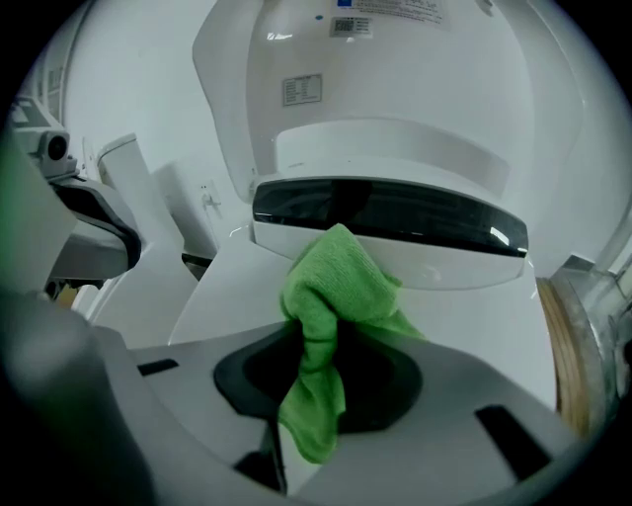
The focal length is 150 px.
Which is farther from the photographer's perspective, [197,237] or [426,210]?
[197,237]

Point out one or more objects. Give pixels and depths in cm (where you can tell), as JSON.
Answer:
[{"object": "lid", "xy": [395, 70]}, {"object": "cloth", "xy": [331, 288], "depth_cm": 8.5}]

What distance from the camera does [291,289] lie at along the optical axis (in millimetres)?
97

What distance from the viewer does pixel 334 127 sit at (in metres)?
0.136

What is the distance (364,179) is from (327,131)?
0.087 meters

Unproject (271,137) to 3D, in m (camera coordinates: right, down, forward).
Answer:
(-0.058, -0.139, 0.153)

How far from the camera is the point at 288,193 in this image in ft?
0.403

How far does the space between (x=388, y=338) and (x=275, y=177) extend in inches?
6.48

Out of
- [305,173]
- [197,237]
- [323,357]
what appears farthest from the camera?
[197,237]

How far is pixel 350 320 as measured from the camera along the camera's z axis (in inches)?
3.41

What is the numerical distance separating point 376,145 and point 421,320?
0.174 m

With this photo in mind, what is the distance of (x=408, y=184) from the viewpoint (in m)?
0.100

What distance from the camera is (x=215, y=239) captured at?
55.6cm

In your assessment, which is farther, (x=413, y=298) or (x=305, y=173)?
(x=305, y=173)

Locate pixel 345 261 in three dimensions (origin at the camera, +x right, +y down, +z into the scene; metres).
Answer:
(0.016, 0.007, 0.087)

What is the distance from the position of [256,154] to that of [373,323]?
22.3 centimetres

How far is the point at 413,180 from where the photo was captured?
0.101 metres

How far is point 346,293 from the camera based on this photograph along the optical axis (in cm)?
8.4
